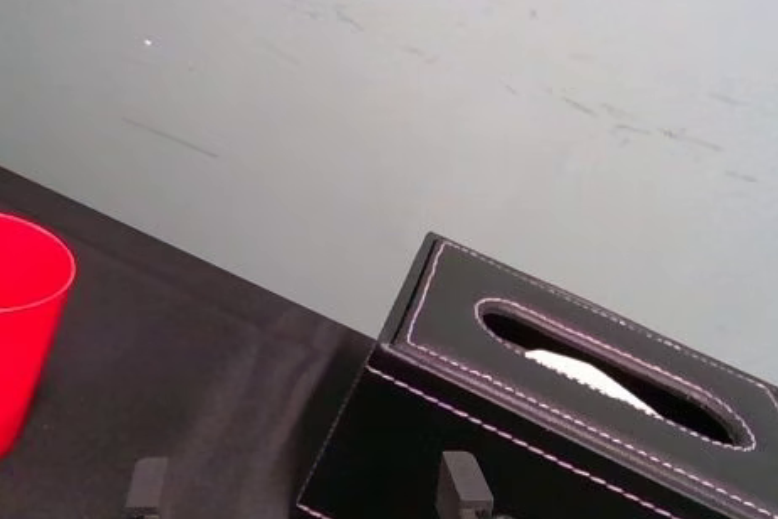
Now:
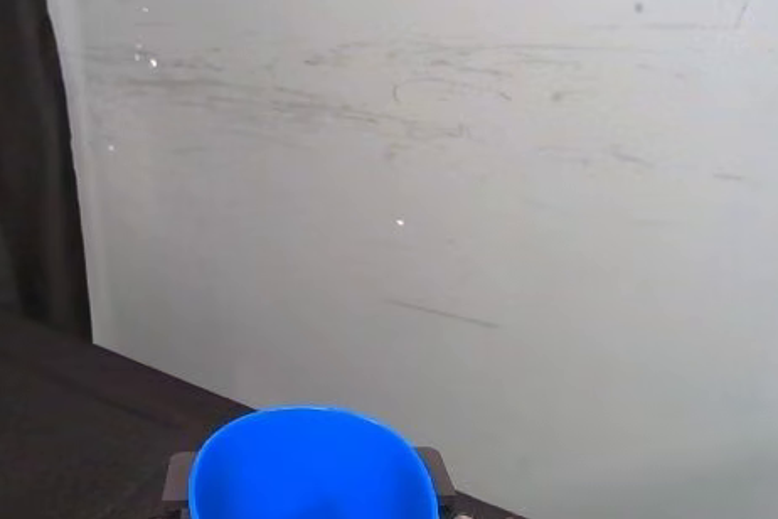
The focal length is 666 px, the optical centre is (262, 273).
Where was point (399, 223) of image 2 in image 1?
[147, 42]
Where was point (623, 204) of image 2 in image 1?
[335, 59]
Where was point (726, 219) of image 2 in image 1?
[404, 87]
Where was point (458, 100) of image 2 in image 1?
out of view
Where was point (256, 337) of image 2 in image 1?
out of view
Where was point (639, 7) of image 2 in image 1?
out of view
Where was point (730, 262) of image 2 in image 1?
[400, 123]
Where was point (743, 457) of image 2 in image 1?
[380, 285]
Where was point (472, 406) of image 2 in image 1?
[184, 229]
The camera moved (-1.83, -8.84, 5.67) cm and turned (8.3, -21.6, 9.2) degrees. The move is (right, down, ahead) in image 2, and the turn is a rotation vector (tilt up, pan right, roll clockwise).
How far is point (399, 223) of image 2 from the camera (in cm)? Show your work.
Same point in image 1: (147, 42)
Lens distortion: small
Corrected for the turn = (147, 42) rotated by (-8.3, 21.6, -9.2) degrees = (373, 147)
Parallax in y = 147 − 223 = -76 px
Pixels from centre = 147 − 273 = -126 px
Depth = (focal length × move down − pixels from centre × move ahead) / parallax = (666 × (-8.84) − (-126) × 5.67) / (-76) = (-5887.44 − (-714.42)) / (-76) = -5173.02 / (-76) = 68.1 cm
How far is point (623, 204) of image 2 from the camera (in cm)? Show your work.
Same point in image 1: (335, 59)
Lens distortion: small
Corrected for the turn = (335, 59) rotated by (-8.3, 21.6, -9.2) degrees = (572, 114)
Parallax in y = 114 − 204 = -90 px
Pixels from centre = 114 − 273 = -159 px
Depth = (focal length × move down − pixels from centre × move ahead) / parallax = (666 × (-8.84) − (-159) × 5.67) / (-90) = (-5887.44 − (-901.53)) / (-90) = -4985.91 / (-90) = 55.4 cm
